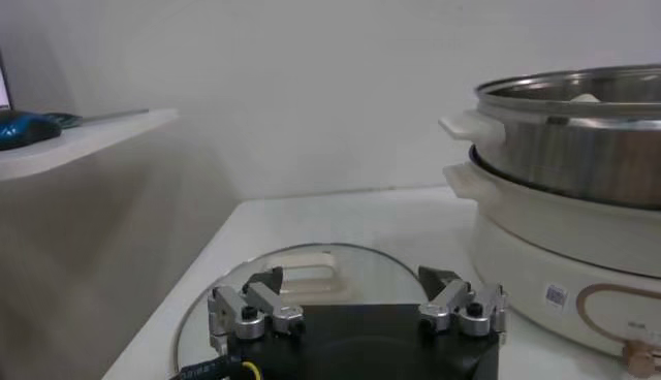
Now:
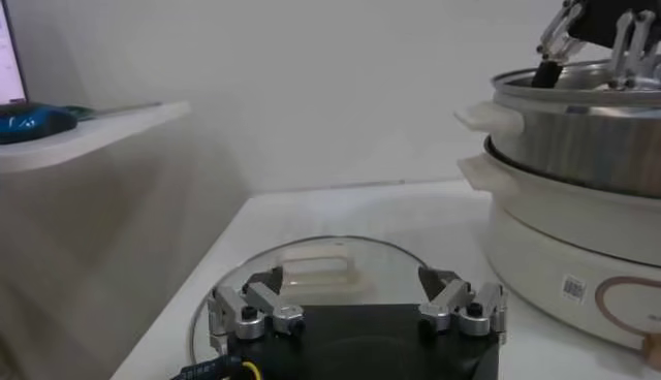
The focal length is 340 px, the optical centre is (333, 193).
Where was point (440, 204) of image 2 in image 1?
[429, 211]
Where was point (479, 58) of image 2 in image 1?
[466, 66]
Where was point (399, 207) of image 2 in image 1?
[388, 213]
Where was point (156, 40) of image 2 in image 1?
[145, 47]
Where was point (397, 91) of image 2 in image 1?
[385, 98]
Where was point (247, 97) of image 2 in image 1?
[236, 104]
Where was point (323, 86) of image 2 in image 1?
[313, 93]
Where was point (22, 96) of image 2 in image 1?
[6, 103]
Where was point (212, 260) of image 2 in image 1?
[199, 268]
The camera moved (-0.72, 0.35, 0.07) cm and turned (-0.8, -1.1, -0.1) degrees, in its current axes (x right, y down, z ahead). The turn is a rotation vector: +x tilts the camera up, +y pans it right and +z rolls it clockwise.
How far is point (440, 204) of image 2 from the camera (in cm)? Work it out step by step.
Same point in image 1: (429, 211)
Lens distortion: small
Without the rotation = (429, 211) rotated by (0.8, 1.1, 0.1) degrees = (436, 207)
Disparity in x = 436 - 440 = -4 px, too small to triangulate
Estimated depth ≈ 58.9 cm
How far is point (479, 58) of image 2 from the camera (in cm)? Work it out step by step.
Same point in image 1: (466, 66)
Lens distortion: small
Without the rotation = (466, 66) rotated by (0.8, 1.1, 0.1) degrees = (475, 60)
Disparity in x = 475 - 479 = -4 px, too small to triangulate
Estimated depth ≈ 59.8 cm
